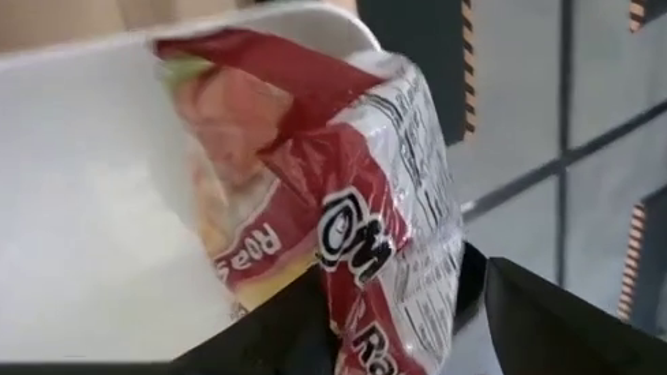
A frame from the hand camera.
<question>If I'm looking through this camera, how far away is the point at x=628, y=197? (Unit: metres) Round it.</question>
<answer>2.0 meters or so.</answer>
<question>I want to know how far the point at x=664, y=270 is from the camera. (Unit: metres) Round it.</question>
<answer>Close to 2.5 meters.</answer>
<question>What's the distance from my viewpoint to the point at x=520, y=59? (Unit: metres) Round it.</question>
<answer>About 1.4 meters.</answer>
<question>How far off is the point at x=583, y=262 from whoever took this picture? (Unit: metres) Round it.</question>
<answer>It's roughly 2.0 meters from the lens.</answer>
<question>Which one is more in the foreground, the point at x=206, y=130 or the point at x=10, y=236?</question>
<answer>The point at x=206, y=130 is in front.</answer>
<question>Find the distance between the point at x=628, y=197 and the point at x=206, y=130. (Unit: metres) Round it.</question>
<answer>Estimated: 2.4 meters.</answer>
